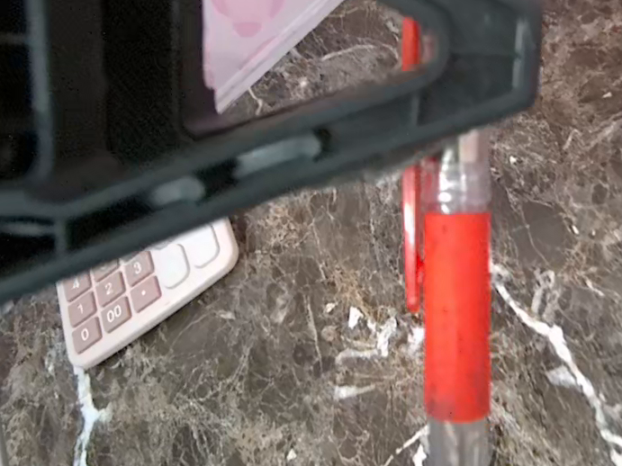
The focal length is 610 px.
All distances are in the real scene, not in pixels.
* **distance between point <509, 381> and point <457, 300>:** 8 inches
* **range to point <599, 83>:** 12 inches
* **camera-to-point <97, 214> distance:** 3 inches
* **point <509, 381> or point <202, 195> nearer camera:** point <202, 195>
